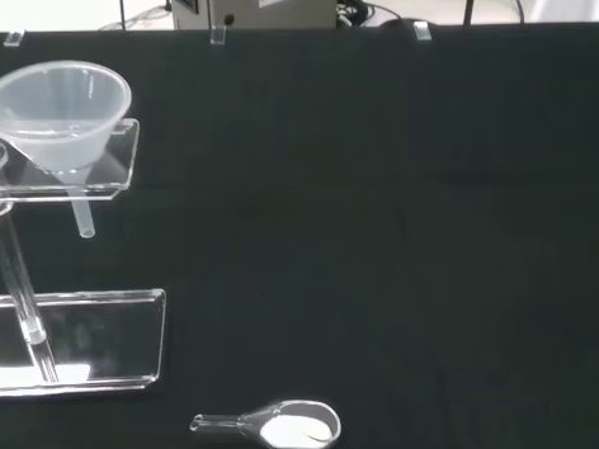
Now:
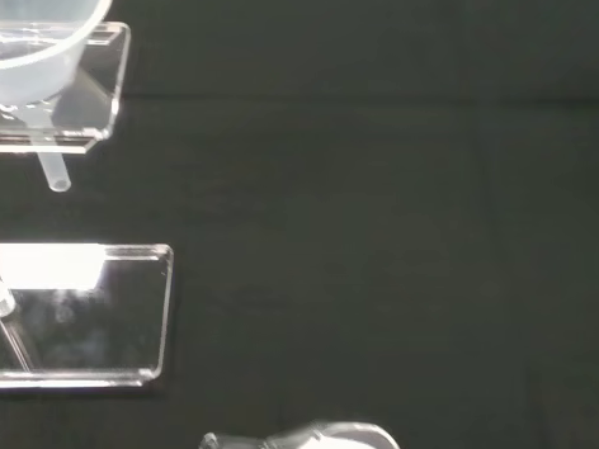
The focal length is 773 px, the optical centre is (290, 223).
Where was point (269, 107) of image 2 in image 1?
[237, 188]
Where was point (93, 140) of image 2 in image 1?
[117, 190]
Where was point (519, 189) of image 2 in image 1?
[429, 240]
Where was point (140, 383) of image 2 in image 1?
[143, 386]
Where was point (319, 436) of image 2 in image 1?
[278, 412]
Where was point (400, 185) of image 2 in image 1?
[339, 241]
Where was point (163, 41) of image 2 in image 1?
[152, 144]
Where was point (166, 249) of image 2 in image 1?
[161, 292]
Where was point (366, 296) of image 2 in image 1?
[313, 319]
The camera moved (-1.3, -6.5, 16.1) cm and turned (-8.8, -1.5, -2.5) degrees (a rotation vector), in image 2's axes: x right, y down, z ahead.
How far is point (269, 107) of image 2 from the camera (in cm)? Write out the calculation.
Match in image 1: (237, 188)
Lens distortion: small
With the camera's turn undone = (237, 188) rotated by (8.8, 1.5, 2.5) degrees = (261, 66)
Parallax in y = 66 - 107 = -41 px
Pixels from centre = 66 - 223 = -157 px
Depth = (focal length * move down - pixels from centre * move ahead) / parallax = (773 * (-6.5) - (-157) * 16.1) / (-41) = (-5024.5 - (-2527.7)) / (-41) = -2496.8 / (-41) = 60.9 cm
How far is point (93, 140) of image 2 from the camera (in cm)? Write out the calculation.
Match in image 1: (117, 190)
Lens distortion: small
With the camera's turn undone = (117, 190) rotated by (8.8, 1.5, 2.5) degrees = (139, 63)
Parallax in y = 63 - 140 = -77 px
Pixels from centre = 63 - 223 = -160 px
Depth = (focal length * move down - pixels from centre * move ahead) / parallax = (773 * (-6.5) - (-160) * 16.1) / (-77) = (-5024.5 - (-2576)) / (-77) = -2448.5 / (-77) = 31.8 cm
